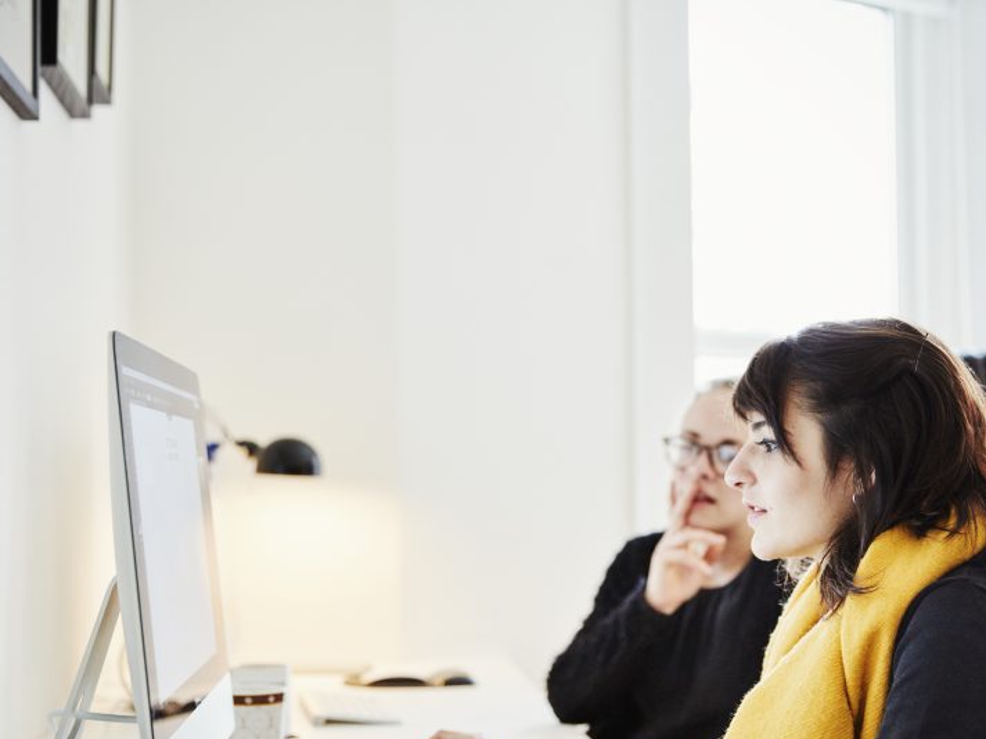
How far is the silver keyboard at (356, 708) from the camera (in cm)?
182.5
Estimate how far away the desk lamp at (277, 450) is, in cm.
213.5
